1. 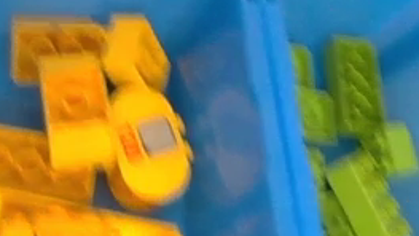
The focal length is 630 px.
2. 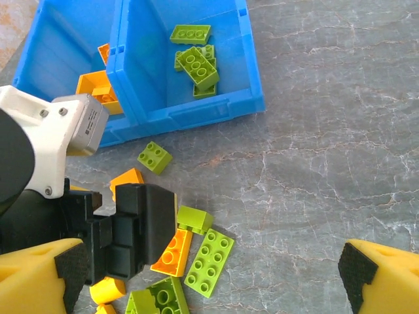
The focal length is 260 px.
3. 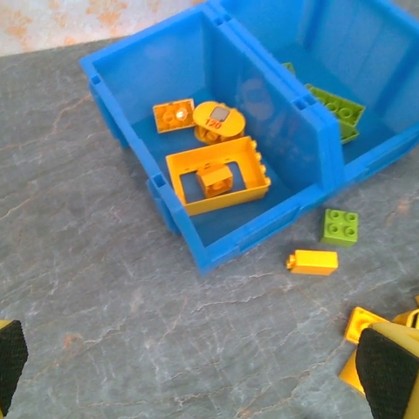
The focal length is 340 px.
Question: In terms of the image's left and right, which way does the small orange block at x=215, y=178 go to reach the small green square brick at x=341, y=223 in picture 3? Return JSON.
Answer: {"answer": "right"}

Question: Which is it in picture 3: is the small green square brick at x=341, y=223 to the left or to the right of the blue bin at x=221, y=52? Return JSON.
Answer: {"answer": "right"}

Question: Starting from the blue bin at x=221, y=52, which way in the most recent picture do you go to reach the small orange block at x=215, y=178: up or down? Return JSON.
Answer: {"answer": "down"}

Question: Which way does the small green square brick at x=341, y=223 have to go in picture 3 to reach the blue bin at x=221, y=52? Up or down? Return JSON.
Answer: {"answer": "up"}

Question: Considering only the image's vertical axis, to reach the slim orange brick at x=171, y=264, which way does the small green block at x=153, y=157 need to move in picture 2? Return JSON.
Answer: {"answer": "down"}

